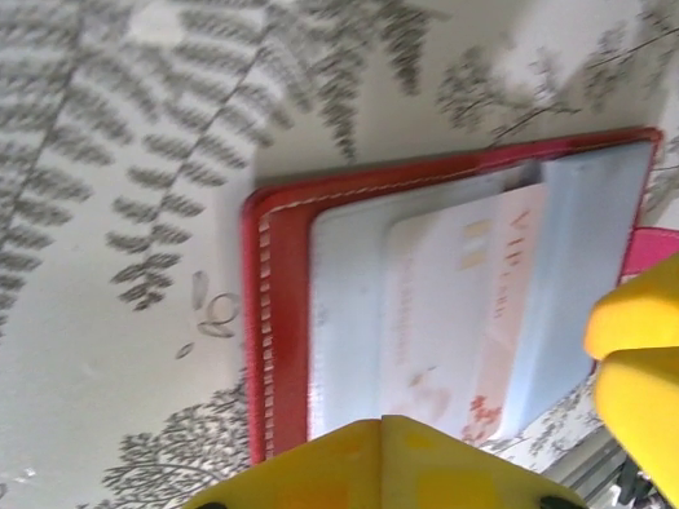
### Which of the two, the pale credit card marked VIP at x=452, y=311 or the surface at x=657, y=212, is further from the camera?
The surface at x=657, y=212 is further.

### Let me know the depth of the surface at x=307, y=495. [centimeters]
7.2cm.

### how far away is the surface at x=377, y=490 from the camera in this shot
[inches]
Close to 2.6in.

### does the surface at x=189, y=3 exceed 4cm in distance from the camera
yes

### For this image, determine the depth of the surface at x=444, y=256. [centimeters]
11.5cm, roughly.

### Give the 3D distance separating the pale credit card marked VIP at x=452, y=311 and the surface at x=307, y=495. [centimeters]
My estimate is 6.4cm.

